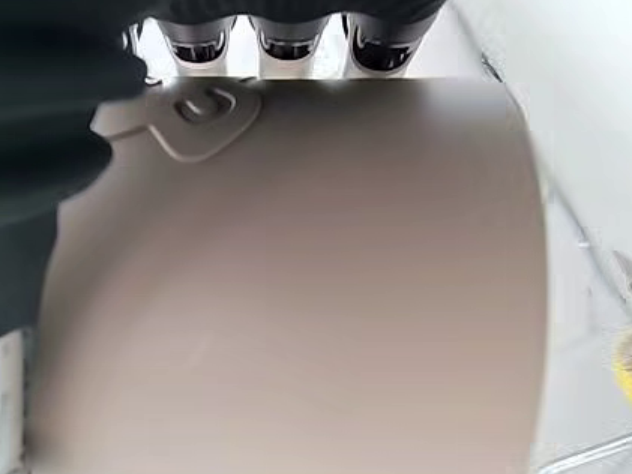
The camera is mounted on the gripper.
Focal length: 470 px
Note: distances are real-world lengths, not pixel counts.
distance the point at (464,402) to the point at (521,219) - 0.03 metres
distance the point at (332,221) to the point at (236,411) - 0.04 metres
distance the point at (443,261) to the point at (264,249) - 0.03 metres
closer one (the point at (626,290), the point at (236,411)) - the point at (236,411)
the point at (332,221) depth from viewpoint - 0.09 metres
